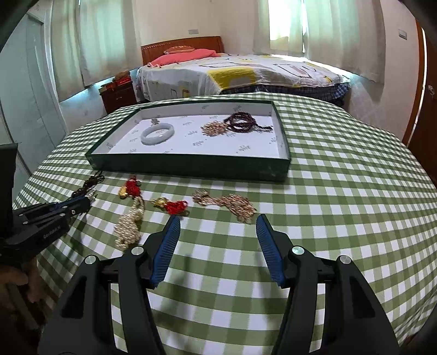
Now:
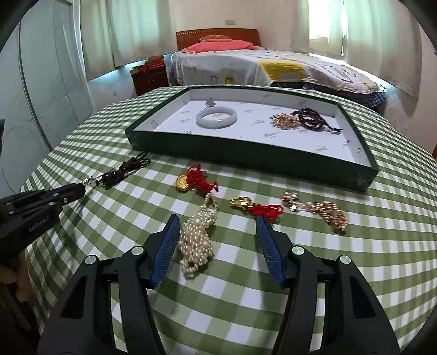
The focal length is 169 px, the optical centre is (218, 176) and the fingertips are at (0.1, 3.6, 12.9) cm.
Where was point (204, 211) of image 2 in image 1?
[133, 210]
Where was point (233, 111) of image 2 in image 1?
[171, 126]
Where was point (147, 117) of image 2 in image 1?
[103, 140]
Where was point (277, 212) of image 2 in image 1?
[183, 206]
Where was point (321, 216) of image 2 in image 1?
[227, 208]
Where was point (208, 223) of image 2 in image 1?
[134, 219]
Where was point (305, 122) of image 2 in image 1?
[234, 126]
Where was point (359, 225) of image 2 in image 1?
[270, 213]
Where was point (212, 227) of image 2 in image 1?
[140, 222]
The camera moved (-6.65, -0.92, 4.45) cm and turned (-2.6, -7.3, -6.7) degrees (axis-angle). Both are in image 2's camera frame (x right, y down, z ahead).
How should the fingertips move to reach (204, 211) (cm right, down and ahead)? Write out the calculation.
In image 1: (133, 210)
Lens distortion: too large to triangulate
Depth ≈ 14.3 cm
Right of the camera = (x − centre x) × depth / focal length = (204 − 218) × 14.3 / 169 = -1.2 cm
Down from the camera = (y − centre y) × depth / focal length = (211 − 176) × 14.3 / 169 = 3.0 cm
Offset = (right, down, depth) − fingertips = (-1.2, 3.0, 14.3) − (0.1, 3.6, 12.9) = (-1.3, -0.6, 1.4) cm
Would closing now pinch that exact spot? maybe
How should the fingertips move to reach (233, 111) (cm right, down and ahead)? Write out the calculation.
In image 1: (171, 126)
Lens distortion: too large to triangulate
Depth ≈ 28.1 cm
Right of the camera ≈ 2.6 cm
Down from the camera ≈ -11.5 cm
Offset = (right, down, depth) − fingertips = (2.6, -11.5, 28.1) − (0.1, 3.6, 12.9) = (2.5, -15.1, 15.2) cm
Would closing now pinch that exact spot? no
